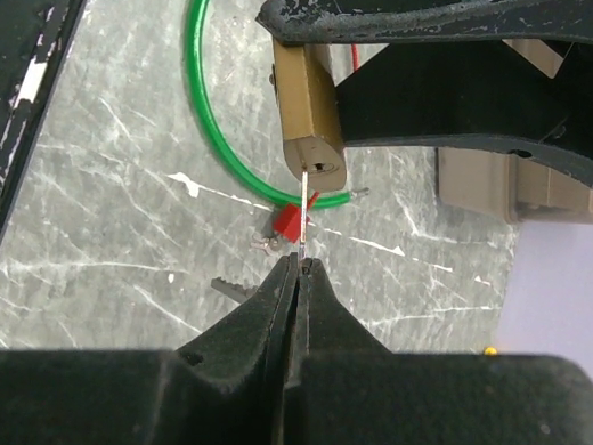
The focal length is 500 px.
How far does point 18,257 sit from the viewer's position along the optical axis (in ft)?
1.209

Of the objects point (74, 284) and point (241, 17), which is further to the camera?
point (241, 17)

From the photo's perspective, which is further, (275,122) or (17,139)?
(275,122)

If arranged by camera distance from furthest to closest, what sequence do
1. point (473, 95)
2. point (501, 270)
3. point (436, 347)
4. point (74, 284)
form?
1. point (501, 270)
2. point (436, 347)
3. point (74, 284)
4. point (473, 95)

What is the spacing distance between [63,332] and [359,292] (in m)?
0.322

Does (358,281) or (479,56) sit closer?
(479,56)

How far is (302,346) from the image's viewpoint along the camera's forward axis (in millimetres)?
81

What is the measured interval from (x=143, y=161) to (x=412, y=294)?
0.395 m

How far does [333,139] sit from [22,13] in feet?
1.020

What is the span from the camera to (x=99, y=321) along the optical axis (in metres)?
0.410

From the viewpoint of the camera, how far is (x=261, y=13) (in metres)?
0.130

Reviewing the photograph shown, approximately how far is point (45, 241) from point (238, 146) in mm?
180

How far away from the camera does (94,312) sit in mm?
406

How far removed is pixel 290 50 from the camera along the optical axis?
0.435 feet

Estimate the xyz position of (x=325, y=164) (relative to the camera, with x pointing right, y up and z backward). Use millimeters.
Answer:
(9, 18, -150)

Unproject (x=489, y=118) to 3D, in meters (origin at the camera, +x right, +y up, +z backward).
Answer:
(0.069, 0.037, -0.171)

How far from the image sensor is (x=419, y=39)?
12.3cm

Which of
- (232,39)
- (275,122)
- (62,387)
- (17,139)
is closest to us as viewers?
(62,387)

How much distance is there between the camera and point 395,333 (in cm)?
63.9

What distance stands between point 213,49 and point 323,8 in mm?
335

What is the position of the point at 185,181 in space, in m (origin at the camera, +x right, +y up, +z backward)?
(-0.097, 0.036, -0.437)

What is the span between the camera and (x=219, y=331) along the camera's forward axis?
90mm

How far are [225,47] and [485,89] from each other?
0.318 m
